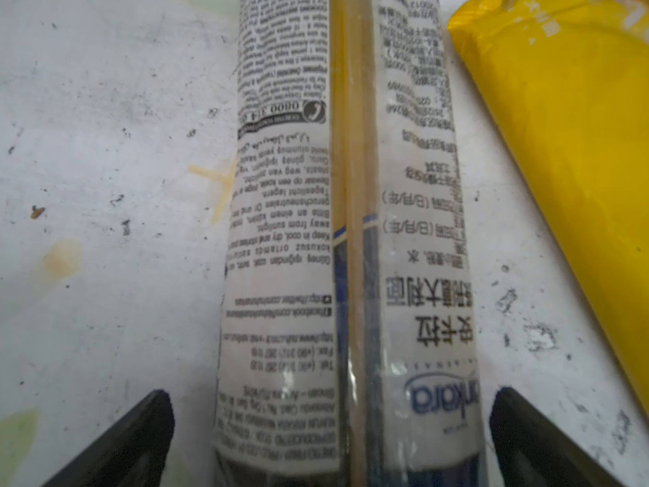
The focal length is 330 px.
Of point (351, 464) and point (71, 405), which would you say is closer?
point (351, 464)

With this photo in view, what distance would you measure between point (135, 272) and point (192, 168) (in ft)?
0.13

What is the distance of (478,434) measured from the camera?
0.09m

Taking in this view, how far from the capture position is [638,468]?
0.354 ft

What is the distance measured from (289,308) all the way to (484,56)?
0.11 metres

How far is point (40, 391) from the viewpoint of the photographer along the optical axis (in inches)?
4.38

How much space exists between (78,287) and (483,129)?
0.535 ft

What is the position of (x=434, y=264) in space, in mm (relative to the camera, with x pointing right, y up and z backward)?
(30, -5, -90)

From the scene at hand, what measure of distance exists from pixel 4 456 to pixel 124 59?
13.7cm

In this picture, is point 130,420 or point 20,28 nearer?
point 130,420

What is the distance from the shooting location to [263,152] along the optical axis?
9.5 centimetres

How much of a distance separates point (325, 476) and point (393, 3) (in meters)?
0.13

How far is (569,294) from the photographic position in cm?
11.9

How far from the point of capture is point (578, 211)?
4.20 inches

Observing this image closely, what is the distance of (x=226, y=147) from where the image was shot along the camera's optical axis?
0.427 feet

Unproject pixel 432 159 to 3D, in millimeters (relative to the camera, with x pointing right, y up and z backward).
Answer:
(33, 24, -97)

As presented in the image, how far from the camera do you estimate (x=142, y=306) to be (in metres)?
0.12

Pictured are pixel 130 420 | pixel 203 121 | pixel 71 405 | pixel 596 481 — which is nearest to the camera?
pixel 596 481

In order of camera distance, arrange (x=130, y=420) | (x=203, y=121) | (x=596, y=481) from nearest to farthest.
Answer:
(x=596, y=481)
(x=130, y=420)
(x=203, y=121)

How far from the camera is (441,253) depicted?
9.1 cm

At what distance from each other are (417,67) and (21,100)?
0.15m

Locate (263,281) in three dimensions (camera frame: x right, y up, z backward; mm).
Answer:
(-16, -9, -88)

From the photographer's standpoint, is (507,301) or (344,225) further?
(507,301)
